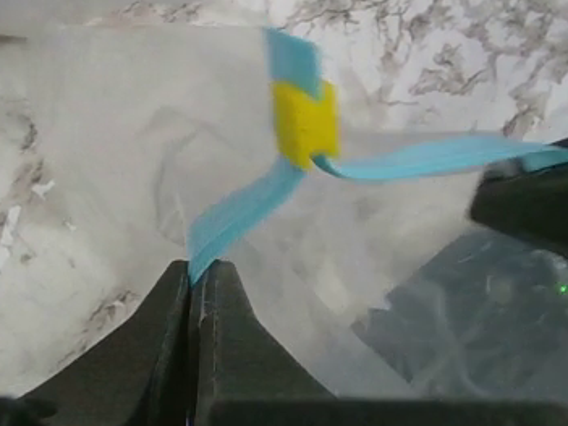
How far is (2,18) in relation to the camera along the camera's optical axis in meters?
0.318

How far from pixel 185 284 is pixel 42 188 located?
0.272m

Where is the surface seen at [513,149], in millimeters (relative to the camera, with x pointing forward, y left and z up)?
(206, -66, 18)

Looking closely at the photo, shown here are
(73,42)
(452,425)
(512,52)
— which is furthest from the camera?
(512,52)

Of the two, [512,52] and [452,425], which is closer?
[452,425]

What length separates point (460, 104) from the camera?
568mm

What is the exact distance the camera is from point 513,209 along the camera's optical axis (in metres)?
0.205

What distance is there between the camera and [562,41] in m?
0.657

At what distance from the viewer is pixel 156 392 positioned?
80mm

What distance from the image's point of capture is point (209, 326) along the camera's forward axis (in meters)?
0.104

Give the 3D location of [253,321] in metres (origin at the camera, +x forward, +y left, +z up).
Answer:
(0.107, 0.005, -0.016)

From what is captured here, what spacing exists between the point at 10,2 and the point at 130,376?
0.250 meters

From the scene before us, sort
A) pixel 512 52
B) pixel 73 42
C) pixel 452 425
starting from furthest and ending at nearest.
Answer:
pixel 512 52 > pixel 73 42 > pixel 452 425

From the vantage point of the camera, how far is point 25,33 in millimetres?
357

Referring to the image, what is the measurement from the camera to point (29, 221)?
367mm

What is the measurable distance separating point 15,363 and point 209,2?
249 millimetres

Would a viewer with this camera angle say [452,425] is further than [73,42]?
No

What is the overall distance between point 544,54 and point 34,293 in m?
0.491

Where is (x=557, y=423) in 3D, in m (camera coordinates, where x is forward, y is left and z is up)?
(0.035, -0.013, -0.010)

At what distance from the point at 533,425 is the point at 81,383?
61 mm

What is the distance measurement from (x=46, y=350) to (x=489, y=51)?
1.414 ft

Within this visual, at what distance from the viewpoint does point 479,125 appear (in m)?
0.578
